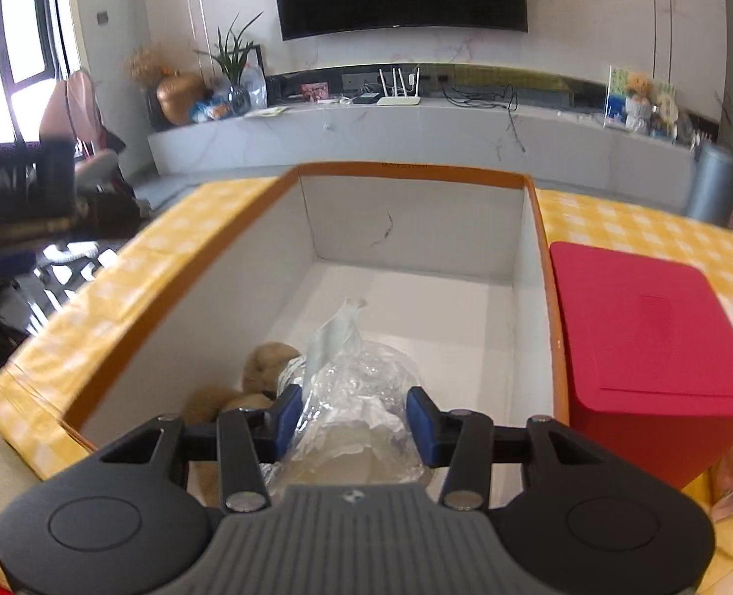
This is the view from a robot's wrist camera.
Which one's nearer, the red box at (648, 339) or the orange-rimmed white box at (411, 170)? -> red box
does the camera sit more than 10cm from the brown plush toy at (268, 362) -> yes
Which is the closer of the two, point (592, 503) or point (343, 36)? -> point (592, 503)
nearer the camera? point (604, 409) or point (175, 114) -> point (604, 409)
